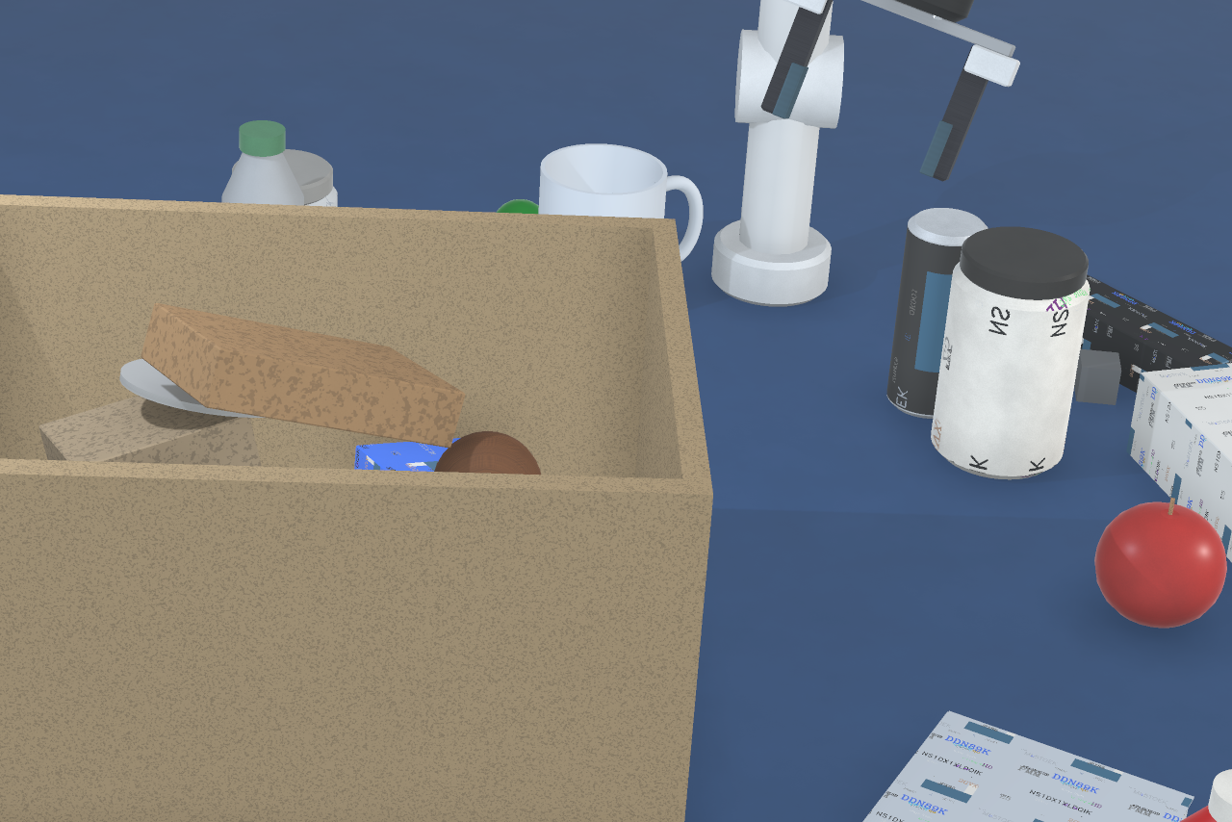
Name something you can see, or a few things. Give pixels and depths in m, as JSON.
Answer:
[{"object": "can", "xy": [925, 305], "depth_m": 1.646}, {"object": "block", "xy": [1097, 376], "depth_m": 1.710}]

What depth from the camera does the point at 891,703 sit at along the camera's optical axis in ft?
4.588

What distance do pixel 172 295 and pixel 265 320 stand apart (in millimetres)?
53

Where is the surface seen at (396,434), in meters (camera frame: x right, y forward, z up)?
(-0.111, 1.276, -0.012)

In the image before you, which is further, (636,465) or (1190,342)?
(1190,342)

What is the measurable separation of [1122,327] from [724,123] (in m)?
0.496

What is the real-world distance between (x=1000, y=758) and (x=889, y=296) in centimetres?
58.8

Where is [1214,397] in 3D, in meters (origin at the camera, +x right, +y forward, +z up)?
(0.381, 1.609, 0.009)

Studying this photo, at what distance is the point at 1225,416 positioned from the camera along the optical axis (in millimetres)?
1587

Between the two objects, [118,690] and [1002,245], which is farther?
[1002,245]

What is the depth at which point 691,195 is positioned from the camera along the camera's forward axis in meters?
1.797

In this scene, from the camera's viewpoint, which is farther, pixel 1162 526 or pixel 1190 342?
pixel 1190 342

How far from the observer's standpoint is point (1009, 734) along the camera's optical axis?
1.340 meters

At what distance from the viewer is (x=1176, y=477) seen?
1602mm

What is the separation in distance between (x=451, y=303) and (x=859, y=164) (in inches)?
28.12

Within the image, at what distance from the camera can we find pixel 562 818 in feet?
4.073

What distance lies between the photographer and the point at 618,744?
48.06 inches

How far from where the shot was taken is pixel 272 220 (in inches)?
54.83
